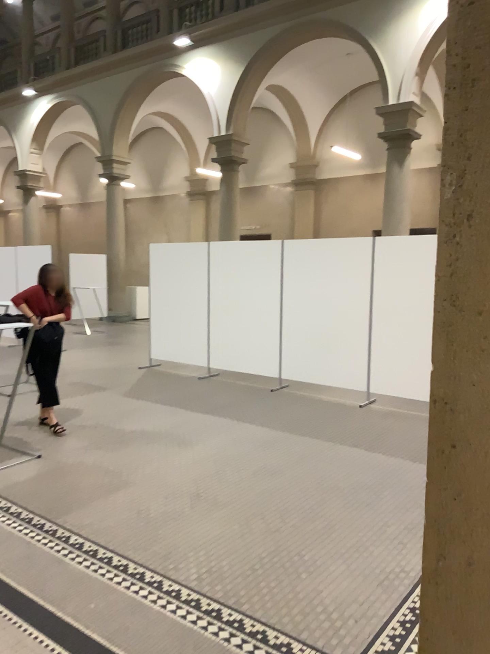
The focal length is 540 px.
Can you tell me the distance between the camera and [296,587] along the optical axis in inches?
104

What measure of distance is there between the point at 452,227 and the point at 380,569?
256 centimetres

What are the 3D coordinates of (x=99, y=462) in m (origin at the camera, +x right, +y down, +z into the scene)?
(-1.14, 1.12, 4.30)

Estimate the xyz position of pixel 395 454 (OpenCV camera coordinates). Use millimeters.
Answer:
(1261, 1121, 4531)

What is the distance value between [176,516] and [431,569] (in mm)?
2865

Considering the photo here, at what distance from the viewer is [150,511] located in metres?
3.46

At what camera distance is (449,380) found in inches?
28.3

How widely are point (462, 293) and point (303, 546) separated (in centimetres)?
269

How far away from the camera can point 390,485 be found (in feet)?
12.8

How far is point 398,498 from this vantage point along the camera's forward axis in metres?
3.69

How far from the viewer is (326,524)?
3.32 m

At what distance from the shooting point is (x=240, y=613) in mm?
2441

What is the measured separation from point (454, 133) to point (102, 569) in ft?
9.09

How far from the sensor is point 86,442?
478 centimetres

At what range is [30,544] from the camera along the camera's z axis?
304 cm

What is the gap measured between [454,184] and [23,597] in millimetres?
2670

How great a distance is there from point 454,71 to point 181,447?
427 centimetres

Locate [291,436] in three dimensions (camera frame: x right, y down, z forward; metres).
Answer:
(0.43, 1.07, 4.96)
